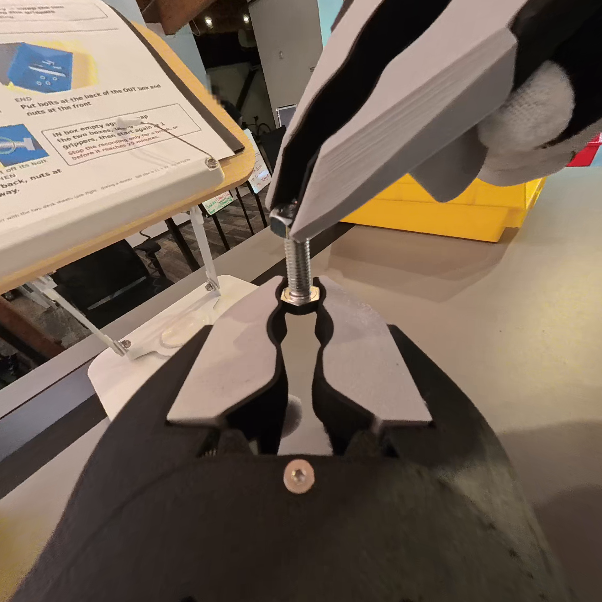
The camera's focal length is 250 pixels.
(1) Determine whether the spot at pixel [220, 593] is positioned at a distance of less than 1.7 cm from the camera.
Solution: nope
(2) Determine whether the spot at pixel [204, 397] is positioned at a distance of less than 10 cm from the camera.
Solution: yep
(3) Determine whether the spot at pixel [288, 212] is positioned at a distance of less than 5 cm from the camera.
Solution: nope
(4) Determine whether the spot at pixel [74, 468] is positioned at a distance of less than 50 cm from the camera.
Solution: yep
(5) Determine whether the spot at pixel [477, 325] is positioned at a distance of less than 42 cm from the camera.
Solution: yep
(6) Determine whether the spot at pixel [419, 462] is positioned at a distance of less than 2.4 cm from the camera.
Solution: nope
